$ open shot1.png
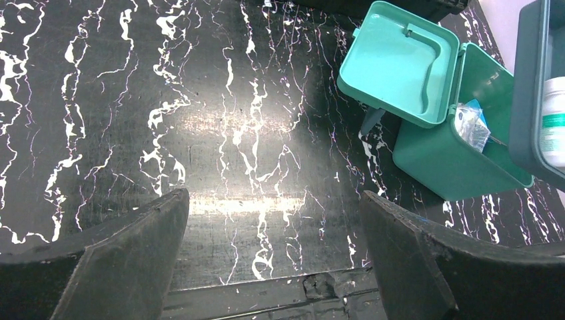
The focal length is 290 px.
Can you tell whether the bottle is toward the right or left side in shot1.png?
right
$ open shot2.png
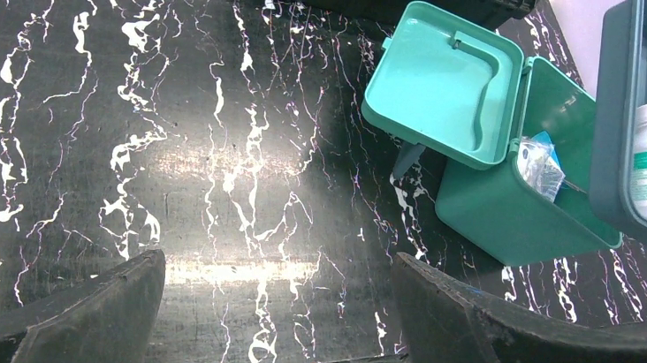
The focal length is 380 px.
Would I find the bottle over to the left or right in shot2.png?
right
